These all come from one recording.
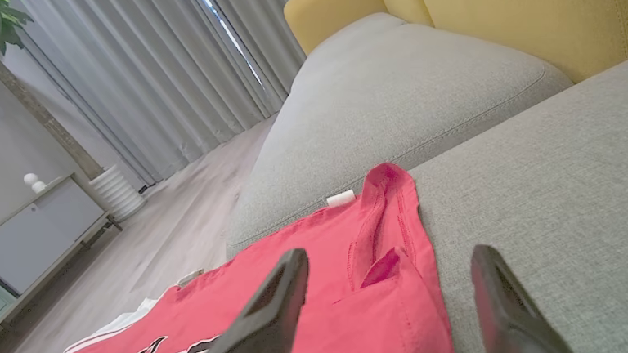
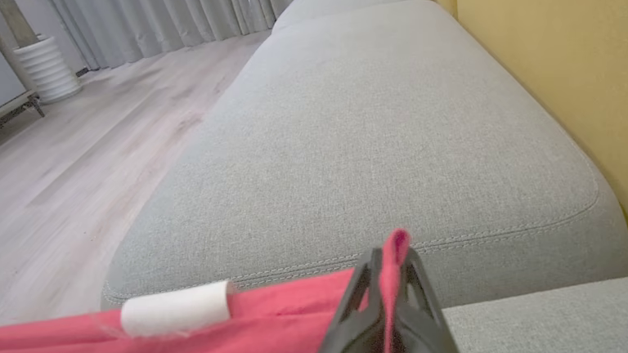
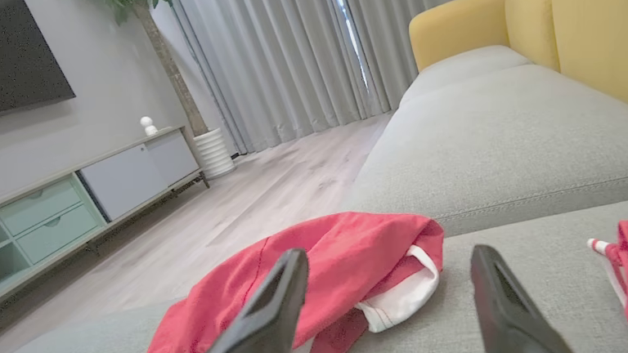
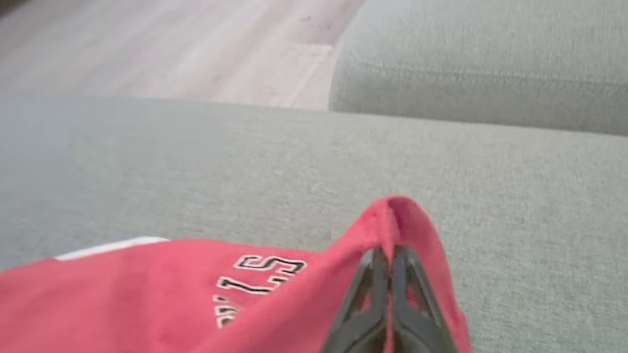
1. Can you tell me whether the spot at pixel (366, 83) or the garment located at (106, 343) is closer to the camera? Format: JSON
{"answer": "garment located at (106, 343)"}
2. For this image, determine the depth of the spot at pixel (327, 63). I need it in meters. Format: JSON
{"answer_m": 1.09}
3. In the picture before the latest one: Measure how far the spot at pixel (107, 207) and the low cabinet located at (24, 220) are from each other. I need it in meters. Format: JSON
{"answer_m": 0.41}
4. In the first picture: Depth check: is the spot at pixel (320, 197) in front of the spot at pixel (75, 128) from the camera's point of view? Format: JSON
{"answer": true}
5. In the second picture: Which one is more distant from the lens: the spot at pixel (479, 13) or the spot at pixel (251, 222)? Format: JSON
{"answer": "spot at pixel (479, 13)"}
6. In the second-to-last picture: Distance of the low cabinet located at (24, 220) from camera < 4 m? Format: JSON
{"answer": true}
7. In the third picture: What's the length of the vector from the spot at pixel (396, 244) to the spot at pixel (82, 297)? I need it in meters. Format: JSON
{"answer_m": 1.96}
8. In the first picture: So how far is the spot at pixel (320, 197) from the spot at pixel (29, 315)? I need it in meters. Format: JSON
{"answer_m": 2.60}
